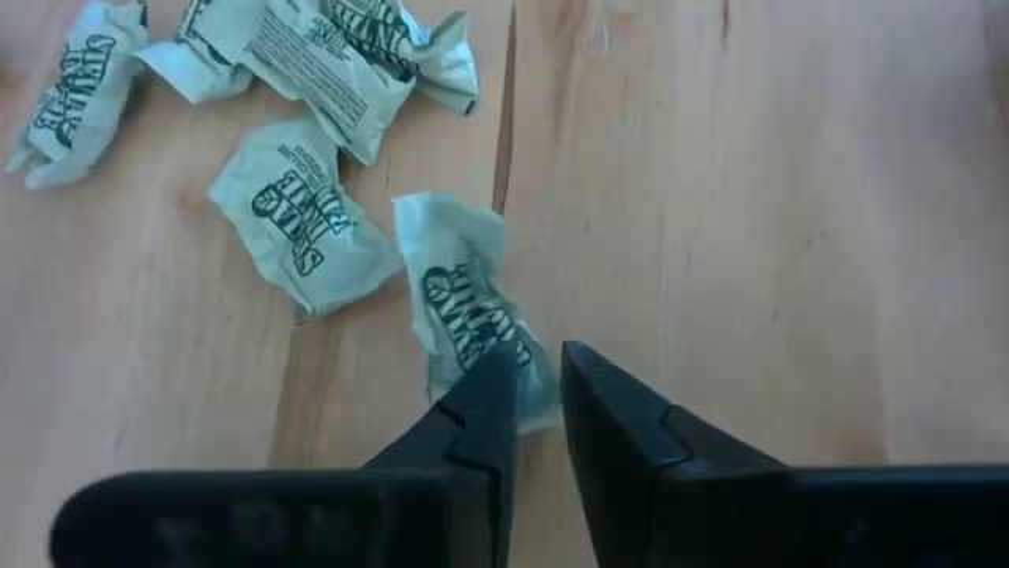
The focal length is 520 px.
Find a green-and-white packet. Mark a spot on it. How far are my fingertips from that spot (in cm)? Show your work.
Where the fingertips would meet: pixel (550, 370), depth ≈ 10.9 cm
Green-and-white packet: pixel (450, 235), depth ≈ 10.6 cm
Ahead = object depth − fingertip depth = 10.6 − 10.9 = -0.3 cm
Right of the fingertips ≈ -2.1 cm
Down from the fingertips ≈ -2.8 cm
Distance = √(ahead² + right² + down²) = √((-0.3)² + (-2.1)² + (-2.8)²) = 3.5 cm
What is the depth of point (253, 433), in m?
0.113
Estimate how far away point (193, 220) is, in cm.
12.6
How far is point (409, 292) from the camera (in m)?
0.118
